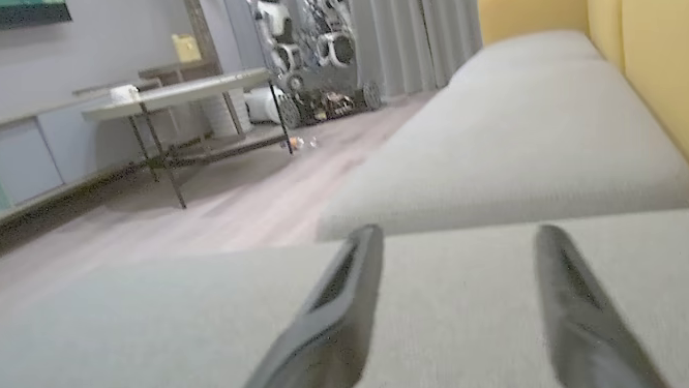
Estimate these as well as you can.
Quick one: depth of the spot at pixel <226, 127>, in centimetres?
About 368.8 centimetres.
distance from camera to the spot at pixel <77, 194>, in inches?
Looks like 121.1 inches.
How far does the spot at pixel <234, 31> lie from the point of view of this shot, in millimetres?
About 4302 millimetres from the camera.
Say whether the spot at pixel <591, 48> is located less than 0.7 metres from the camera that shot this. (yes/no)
No.
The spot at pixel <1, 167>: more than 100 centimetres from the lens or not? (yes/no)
Yes.
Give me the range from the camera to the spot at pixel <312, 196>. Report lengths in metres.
Close to 2.032 metres.
